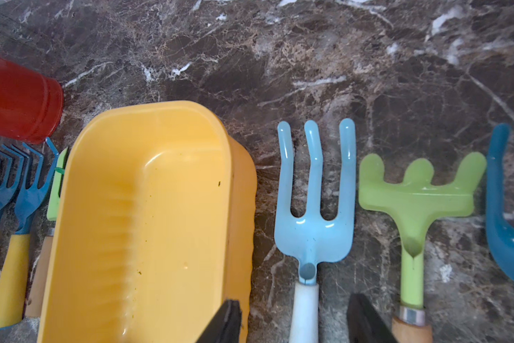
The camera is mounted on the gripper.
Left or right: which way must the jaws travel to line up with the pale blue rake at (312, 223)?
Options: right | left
right

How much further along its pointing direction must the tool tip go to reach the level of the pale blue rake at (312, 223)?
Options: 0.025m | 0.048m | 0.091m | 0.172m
0.091m

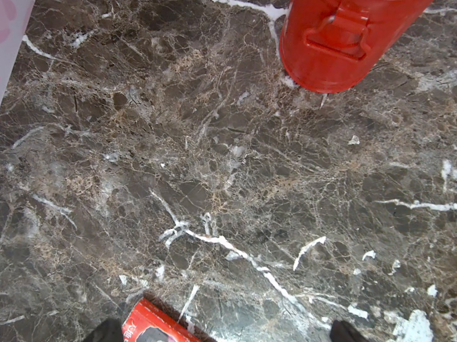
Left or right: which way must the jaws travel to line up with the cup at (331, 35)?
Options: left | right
right

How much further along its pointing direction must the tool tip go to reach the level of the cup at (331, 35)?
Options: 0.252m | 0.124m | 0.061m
0.124m

